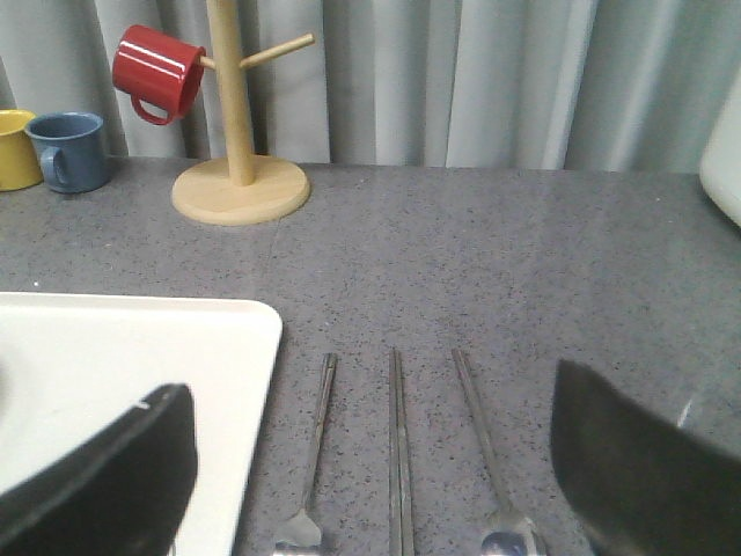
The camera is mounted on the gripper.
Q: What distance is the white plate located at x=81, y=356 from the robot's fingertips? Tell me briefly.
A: Estimated at 37.2 cm.
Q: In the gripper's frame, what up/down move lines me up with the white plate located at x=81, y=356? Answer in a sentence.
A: The gripper should go 13.9 cm down.
